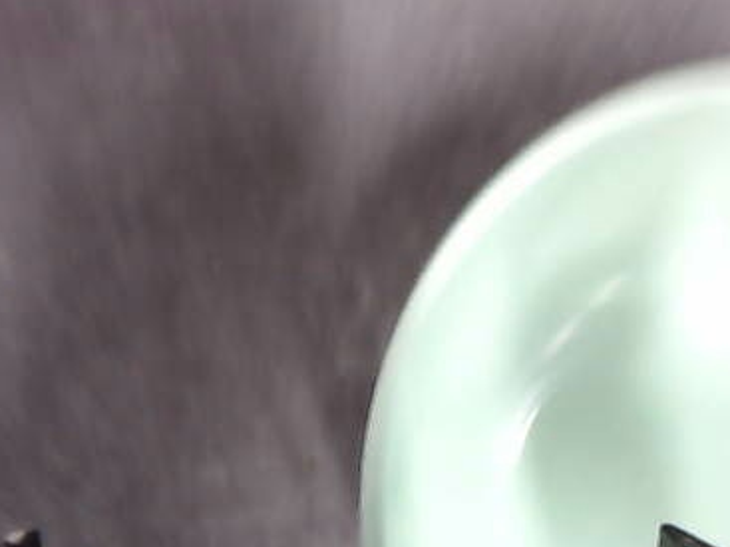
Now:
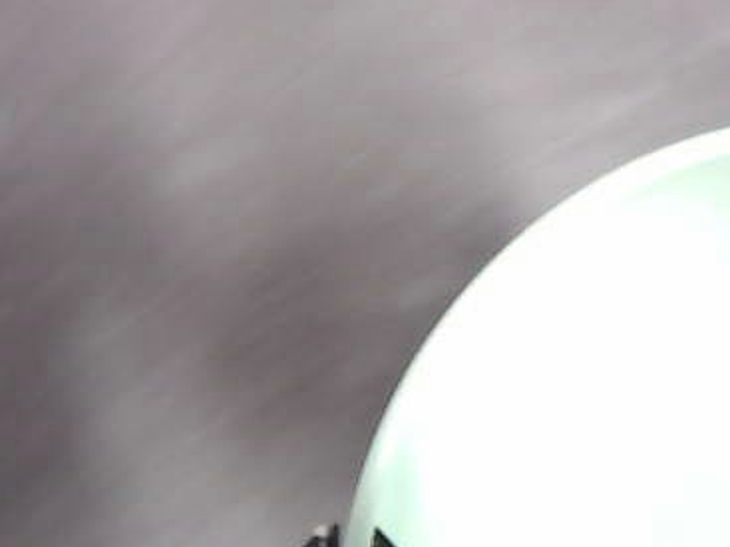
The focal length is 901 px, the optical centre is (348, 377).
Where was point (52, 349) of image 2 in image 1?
out of view
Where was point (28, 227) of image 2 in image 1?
out of view
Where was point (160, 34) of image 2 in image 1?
out of view
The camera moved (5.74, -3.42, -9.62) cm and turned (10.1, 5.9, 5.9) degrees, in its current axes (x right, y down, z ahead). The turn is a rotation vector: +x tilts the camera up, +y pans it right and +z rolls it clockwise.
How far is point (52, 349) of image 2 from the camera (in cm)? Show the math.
In image 1: out of view, so can't triangulate
Estimated depth ≈ 29.9 cm
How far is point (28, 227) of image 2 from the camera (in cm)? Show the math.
In image 1: out of view, so can't triangulate
Estimated depth ≈ 30.9 cm
